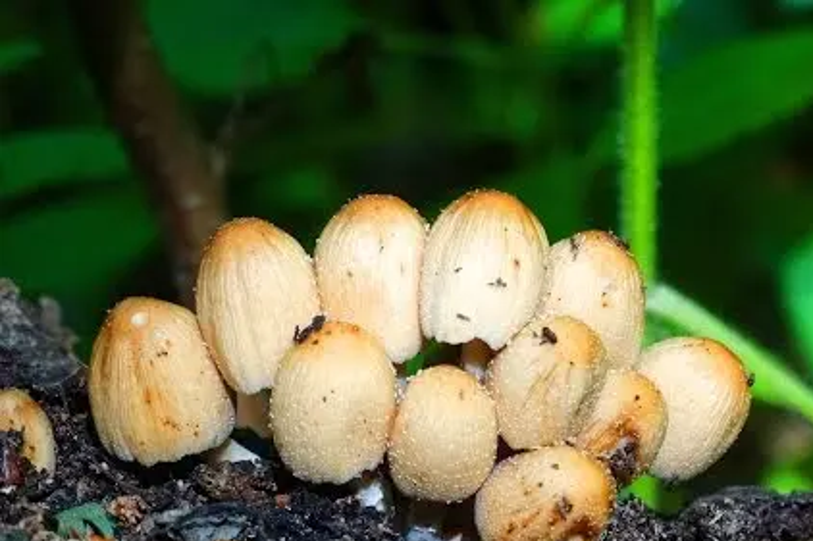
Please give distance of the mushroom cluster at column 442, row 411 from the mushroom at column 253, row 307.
3.1 centimetres

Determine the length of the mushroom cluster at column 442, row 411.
9.0 centimetres

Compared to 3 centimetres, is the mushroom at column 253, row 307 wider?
no

